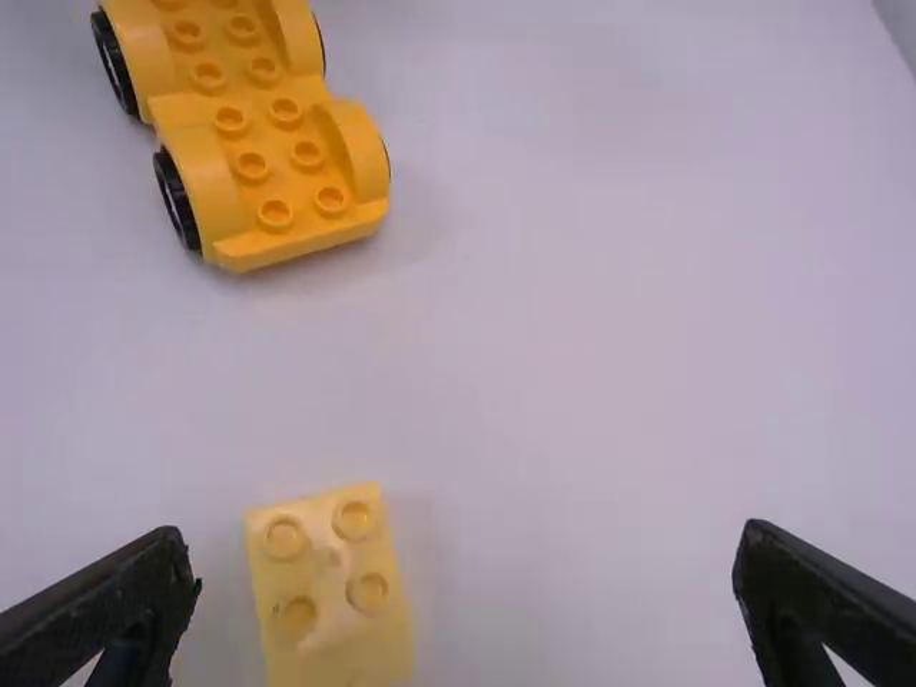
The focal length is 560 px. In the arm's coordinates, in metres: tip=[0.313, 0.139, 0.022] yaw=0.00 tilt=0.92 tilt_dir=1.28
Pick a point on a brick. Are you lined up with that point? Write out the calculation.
Brick: pixel (337, 641)
Where the gripper would land if lowered straight down: (402, 567)
Error right in the picture ≈ -0.014 m
Error up in the picture ≈ -0.015 m
Picture right, in the arm's axes = (cos(yaw), sin(yaw)) = (cos(0.00), sin(0.00)) = (1.000, 0.000)
Picture up, in the arm's axes = (-sin(yaw), cos(yaw)) = (0.000, 1.000)
Move = error right · picture right + error up · picture up = -0.014 · (1.000, 0.000) + (-0.015) · (0.000, 1.000) = (-0.014, -0.015) m
Goal = tip + move = (0.313, 0.139) + (-0.014, -0.015) = (0.299, 0.124) m
Distance to move = √((-0.014)² + (-0.015)²) = 0.021 m
Lined up (within 0.02 m)? 0.021 ≥ 0.02, so no
